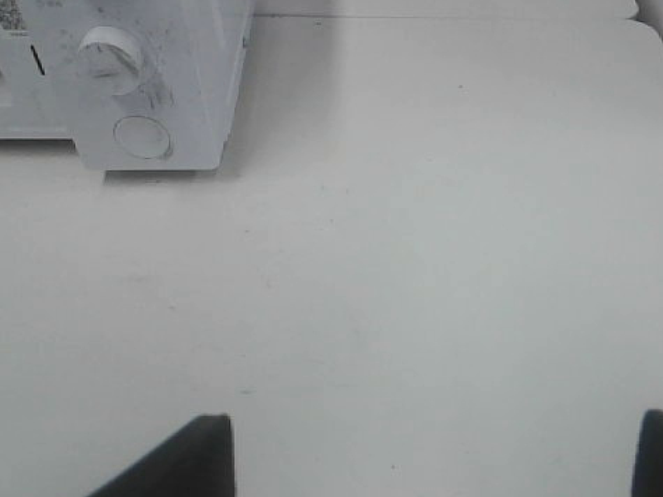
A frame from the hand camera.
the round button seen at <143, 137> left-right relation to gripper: left
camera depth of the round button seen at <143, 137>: 47.6 centimeters
